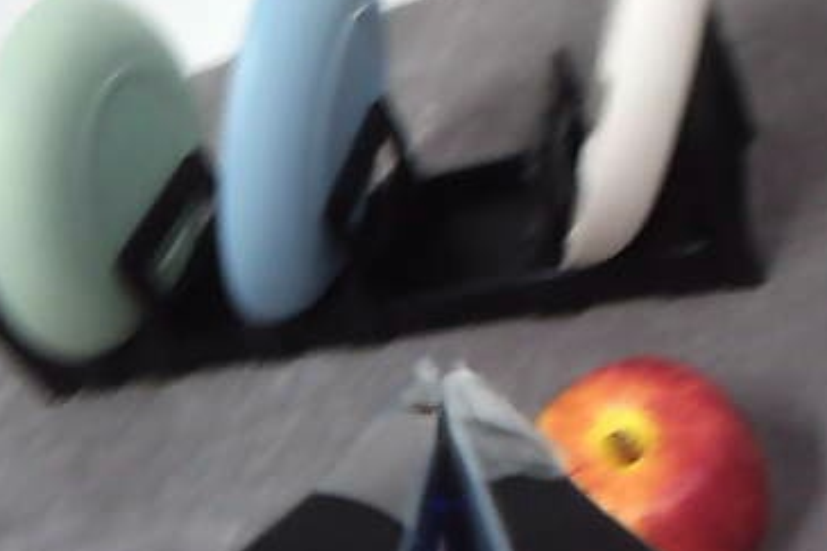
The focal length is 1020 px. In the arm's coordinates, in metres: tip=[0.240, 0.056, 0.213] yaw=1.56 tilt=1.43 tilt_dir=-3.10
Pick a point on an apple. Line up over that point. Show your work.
Apple: pixel (664, 461)
Where the gripper would land: below the picture
Gap right in the picture ≈ 0.016 m
Gap up in the picture ≈ 0.117 m
Picture right, in the arm's axes = (cos(yaw), sin(yaw)) = (cos(1.56), sin(1.56)) = (0.011, 1.000)
Picture up, in the arm's axes = (-sin(yaw), cos(yaw)) = (-1.000, 0.011)
Move = gap right × picture right + gap up × picture up = 0.016 × (0.011, 1.000) + 0.117 × (-1.000, 0.011) = (-0.117, 0.017) m
Goal = tip + move = (0.240, 0.056) + (-0.117, 0.017) = (0.123, 0.073) m
Distance to move = √((-0.117)² + 0.017²) = 0.118 m
Already lined up (within 0.02 m)? 0.118 ≥ 0.02, so no
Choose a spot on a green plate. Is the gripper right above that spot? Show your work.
Green plate: pixel (75, 171)
Where the gripper would land: below the picture
Gap right in the picture ≈ -0.205 m
Gap up in the picture ≈ 0.313 m
Picture right, in the arm's axes = (cos(yaw), sin(yaw)) = (cos(1.56), sin(1.56)) = (0.011, 1.000)
Picture up, in the arm's axes = (-sin(yaw), cos(yaw)) = (-1.000, 0.011)
Move = gap right × picture right + gap up × picture up = -0.205 × (0.011, 1.000) + 0.313 × (-1.000, 0.011) = (-0.315, -0.202) m
Goal = tip + move = (0.240, 0.056) + (-0.315, -0.202) = (-0.075, -0.146) m
Distance to move = √((-0.315)² + (-0.202)²) = 0.374 m
Lined up (within 0.02 m)? 0.374 ≥ 0.02, so no
